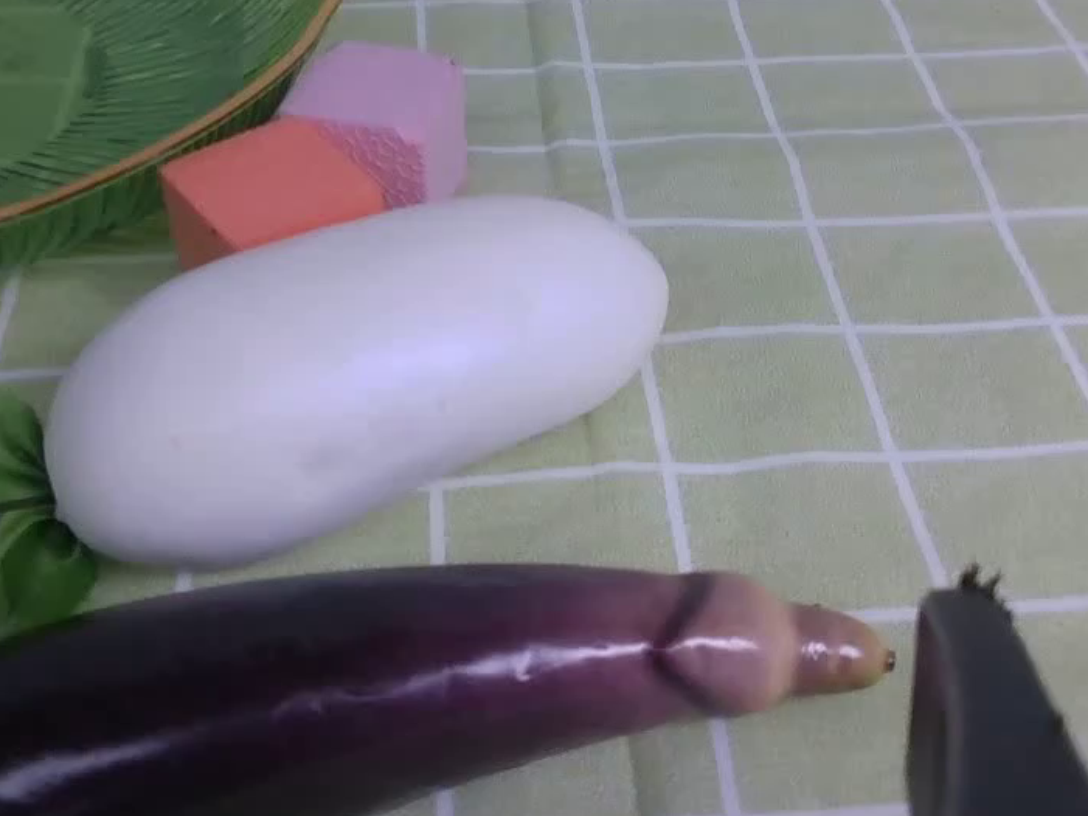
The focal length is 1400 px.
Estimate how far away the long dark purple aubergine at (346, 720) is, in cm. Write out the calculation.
Actual span ≈ 3.9 cm
Edge pixels: (316, 575), (366, 815)
Apparent span = sqrt((366 - 316)^2 + (815 - 575)^2) = 245 px
Distance from the camera = focal length * actual span / apparent span = 1400 * 3.9 / 245 = 22.3 cm
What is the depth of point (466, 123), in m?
0.382
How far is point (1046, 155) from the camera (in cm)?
37.8
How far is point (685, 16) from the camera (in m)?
0.426
